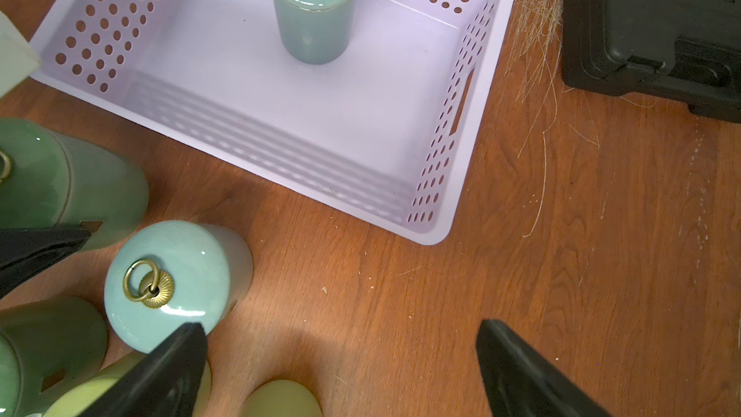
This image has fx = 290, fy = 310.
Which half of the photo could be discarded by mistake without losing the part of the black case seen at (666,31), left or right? left
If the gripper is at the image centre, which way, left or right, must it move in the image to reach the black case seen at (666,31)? right
